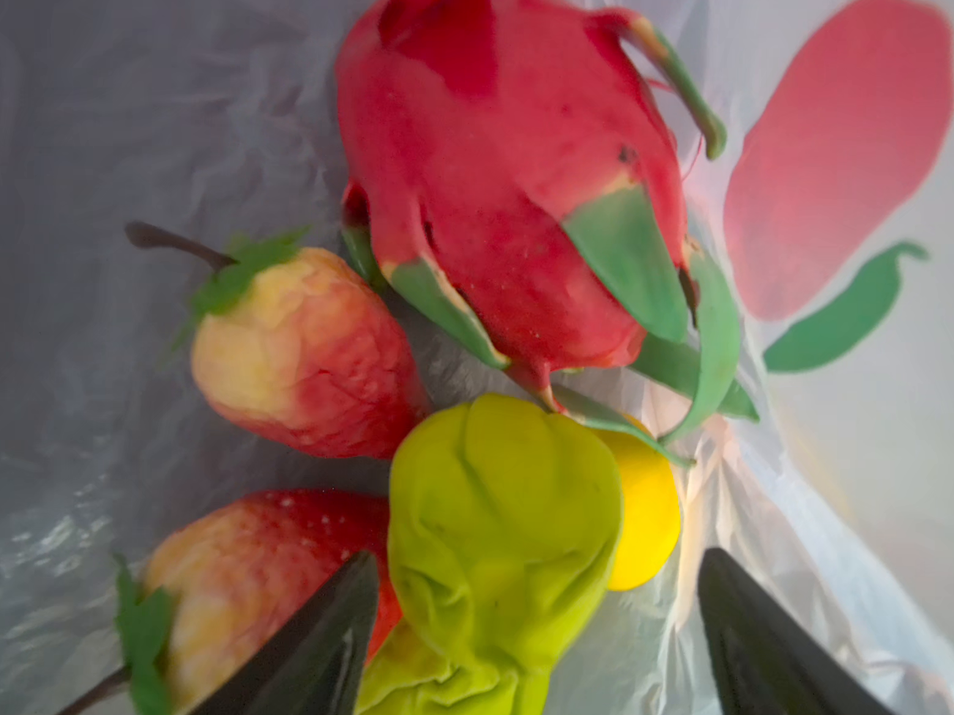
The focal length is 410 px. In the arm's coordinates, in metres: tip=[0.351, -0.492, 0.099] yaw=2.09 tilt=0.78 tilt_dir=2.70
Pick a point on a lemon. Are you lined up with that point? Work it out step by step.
Lemon: at (651, 520)
Spot straight below the gripper: (535, 586)
Error right in the picture ~ 0.083 m
Error up in the picture ~ -0.018 m (as if seen from straight overhead; perspective puts the point's pixel above the landing spot)
Picture right, in the arm's axes = (cos(yaw), sin(yaw)) = (cos(2.09), sin(2.09)) = (-0.496, 0.868)
Picture up, in the arm's axes = (-sin(yaw), cos(yaw)) = (-0.868, -0.496)
Move = error right * picture right + error up * picture up = 0.083 * (-0.496, 0.868) + (-0.018) * (-0.868, -0.496) = (-0.026, 0.081) m
Goal = tip + move = (0.351, -0.492) + (-0.026, 0.081) = (0.325, -0.411) m
Distance to move = sqrt((-0.026)**2 + 0.081**2) = 0.085 m
Lined up (within 0.02 m)? 0.085 >= 0.02, so no
